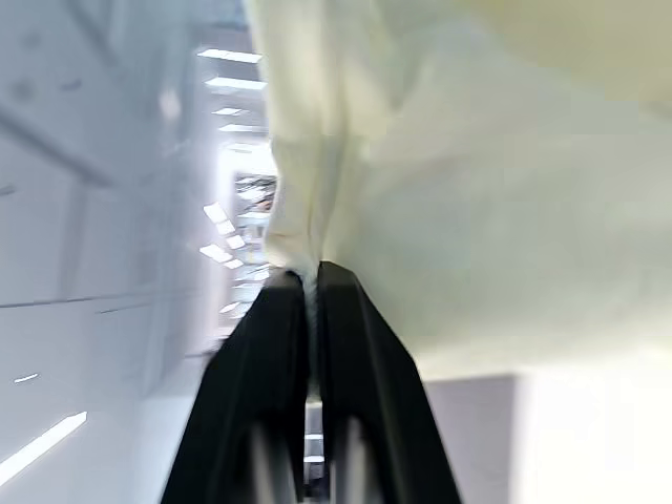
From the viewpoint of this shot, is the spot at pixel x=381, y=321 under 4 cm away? no
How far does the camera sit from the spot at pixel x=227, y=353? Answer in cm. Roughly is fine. 6 cm
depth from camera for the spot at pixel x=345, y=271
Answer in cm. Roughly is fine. 8 cm
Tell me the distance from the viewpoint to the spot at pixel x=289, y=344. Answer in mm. 61 mm
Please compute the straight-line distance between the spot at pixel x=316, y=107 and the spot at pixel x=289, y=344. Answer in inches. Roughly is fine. 3 in
